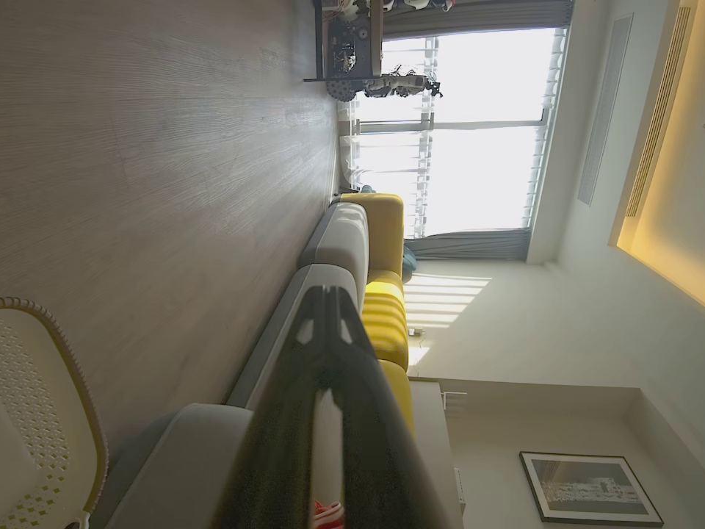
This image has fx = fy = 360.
[request] What's the distance to point (589, 131) from the camera position, in metres? Answer in JSON.
[reply] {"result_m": 3.59}
[request] What's the distance to point (89, 485) from the camera position, in metres? Answer in JSON.
[reply] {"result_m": 0.41}
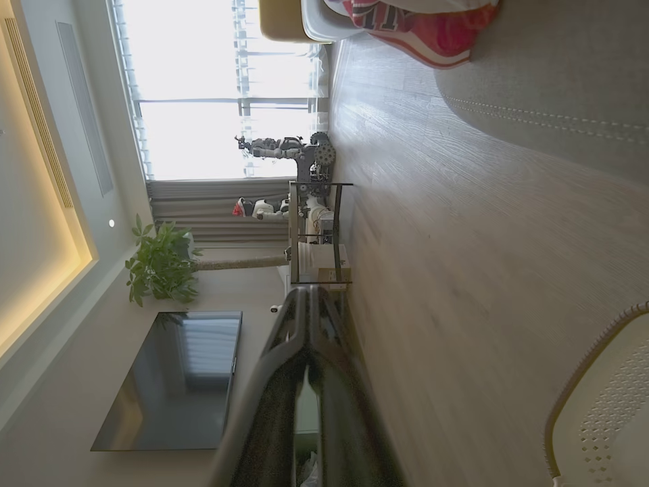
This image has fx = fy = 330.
[request] What's the distance to point (193, 72) from the camera position, in metres? Answer in JSON.
[reply] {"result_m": 3.53}
[request] What's the distance to point (59, 403) from the camera position, in metres? Answer in JSON.
[reply] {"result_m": 2.46}
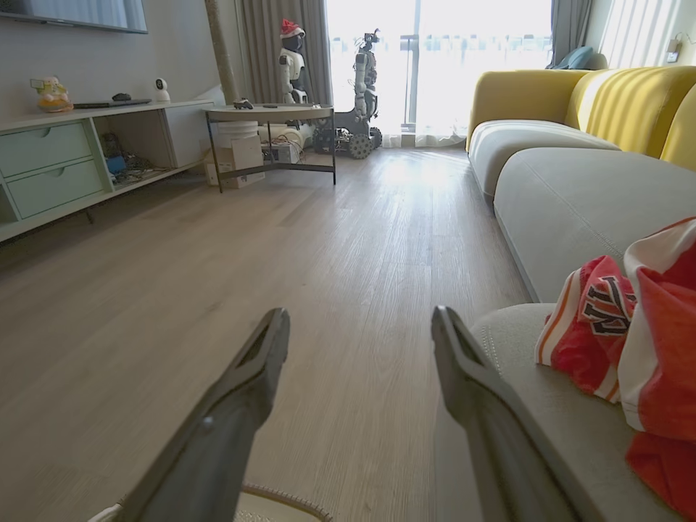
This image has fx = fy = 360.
[request] What's the distance to point (581, 383) from the camera position, in metres? Answer in JSON.
[reply] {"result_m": 0.31}
[request] What's the distance to point (386, 44) from the camera position, in metres? Answer in JSON.
[reply] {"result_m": 3.47}
